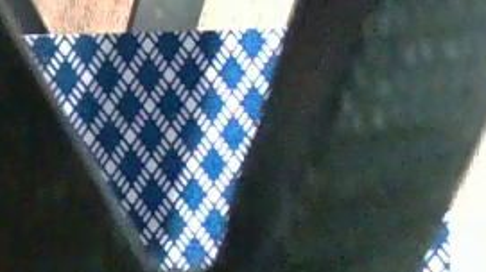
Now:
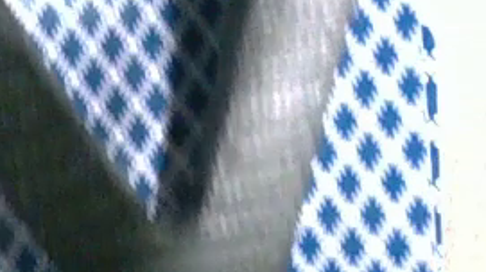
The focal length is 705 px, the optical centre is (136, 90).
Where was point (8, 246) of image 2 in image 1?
moved
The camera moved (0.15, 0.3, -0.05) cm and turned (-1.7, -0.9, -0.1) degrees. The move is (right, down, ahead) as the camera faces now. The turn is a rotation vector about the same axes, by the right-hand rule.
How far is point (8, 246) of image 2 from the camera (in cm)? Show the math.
Same point in image 1: it moved, so can't triangulate
Depth by eye ≈ 6.6 cm
